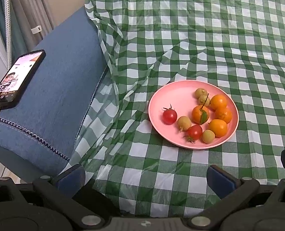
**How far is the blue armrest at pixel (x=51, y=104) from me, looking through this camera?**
approx. 294mm

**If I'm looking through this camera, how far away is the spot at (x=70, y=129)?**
approx. 329mm

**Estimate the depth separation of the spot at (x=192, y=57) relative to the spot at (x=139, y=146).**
approx. 183mm

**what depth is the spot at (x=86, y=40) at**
approx. 425mm

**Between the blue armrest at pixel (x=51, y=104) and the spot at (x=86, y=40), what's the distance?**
approx. 213mm

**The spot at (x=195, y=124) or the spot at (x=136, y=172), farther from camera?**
the spot at (x=195, y=124)

